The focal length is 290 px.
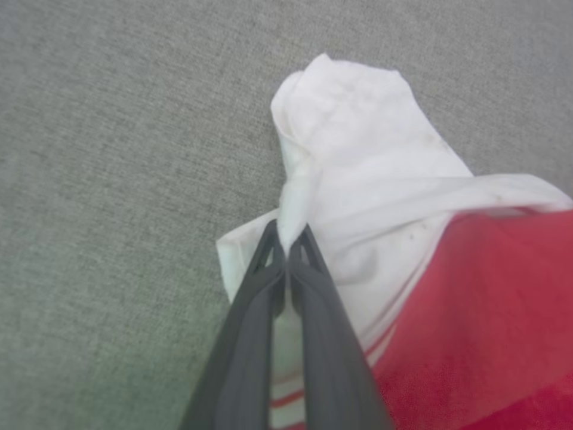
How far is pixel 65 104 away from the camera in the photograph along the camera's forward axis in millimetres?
108

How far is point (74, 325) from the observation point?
9.9 cm

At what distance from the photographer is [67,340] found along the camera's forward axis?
98 millimetres

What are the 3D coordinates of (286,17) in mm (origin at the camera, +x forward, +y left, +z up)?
(129, 0, 90)

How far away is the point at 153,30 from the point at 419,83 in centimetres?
11.9

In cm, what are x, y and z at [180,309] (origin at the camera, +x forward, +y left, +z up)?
(10.4, 3.6, -3.2)

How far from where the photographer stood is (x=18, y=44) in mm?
110

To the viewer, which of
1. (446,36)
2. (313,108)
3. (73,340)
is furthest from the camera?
(446,36)

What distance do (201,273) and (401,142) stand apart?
3.83 inches

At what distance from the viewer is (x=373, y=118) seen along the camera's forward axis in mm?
123

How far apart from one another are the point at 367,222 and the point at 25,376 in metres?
0.126

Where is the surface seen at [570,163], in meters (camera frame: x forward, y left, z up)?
(0.136, -0.144, 0.026)

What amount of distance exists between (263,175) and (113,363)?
8.2 centimetres

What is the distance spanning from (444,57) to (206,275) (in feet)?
0.489

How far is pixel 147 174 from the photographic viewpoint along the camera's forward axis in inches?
4.24

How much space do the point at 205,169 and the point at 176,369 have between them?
7.0 cm

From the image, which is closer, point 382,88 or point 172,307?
point 172,307

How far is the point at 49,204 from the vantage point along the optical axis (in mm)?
102

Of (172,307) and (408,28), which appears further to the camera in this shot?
(408,28)

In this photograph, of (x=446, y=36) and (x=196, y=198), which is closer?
(x=196, y=198)

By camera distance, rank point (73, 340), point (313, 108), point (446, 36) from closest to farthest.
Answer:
point (73, 340) → point (313, 108) → point (446, 36)

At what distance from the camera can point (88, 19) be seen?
4.55 inches

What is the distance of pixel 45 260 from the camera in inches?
3.93
